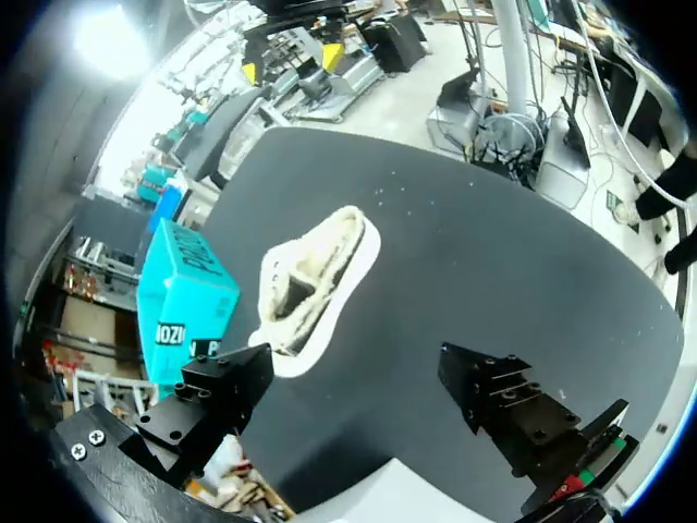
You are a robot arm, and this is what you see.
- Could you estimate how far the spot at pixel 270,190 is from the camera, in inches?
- It's 19.3 inches away.
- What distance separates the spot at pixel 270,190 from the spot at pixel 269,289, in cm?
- ~30.6 centimetres
